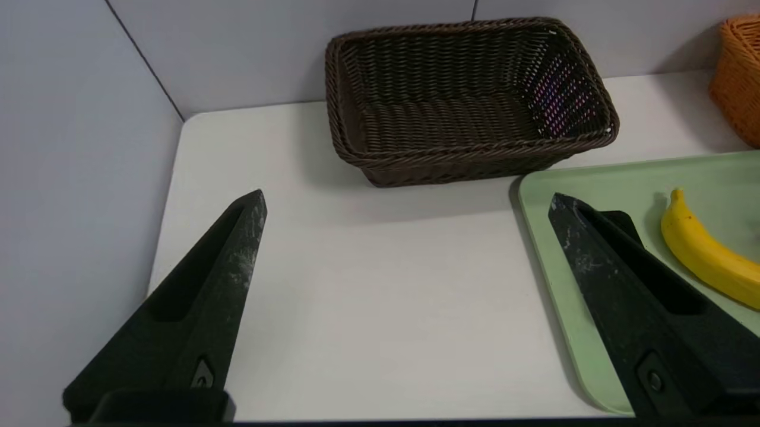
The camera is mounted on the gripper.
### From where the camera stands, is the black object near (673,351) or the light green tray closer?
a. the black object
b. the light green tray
a

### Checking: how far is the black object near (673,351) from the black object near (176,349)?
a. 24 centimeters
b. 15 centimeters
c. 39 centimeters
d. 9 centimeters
d

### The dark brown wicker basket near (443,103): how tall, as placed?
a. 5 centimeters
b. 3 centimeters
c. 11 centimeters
c

